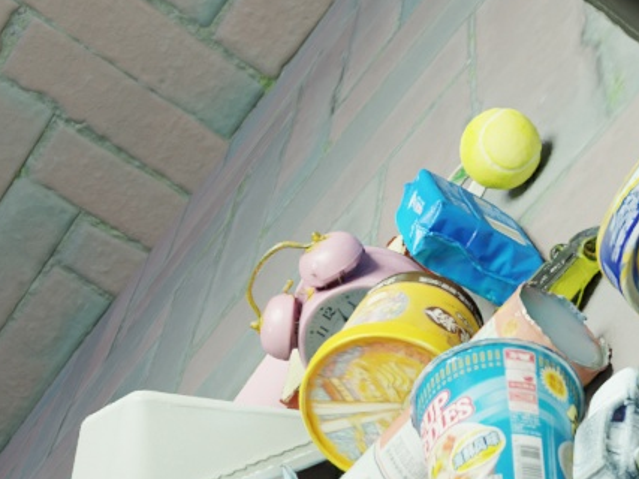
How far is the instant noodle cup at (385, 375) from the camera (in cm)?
92.5
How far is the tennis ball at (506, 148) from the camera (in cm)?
110.1
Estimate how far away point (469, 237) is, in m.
0.979
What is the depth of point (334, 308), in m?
1.089
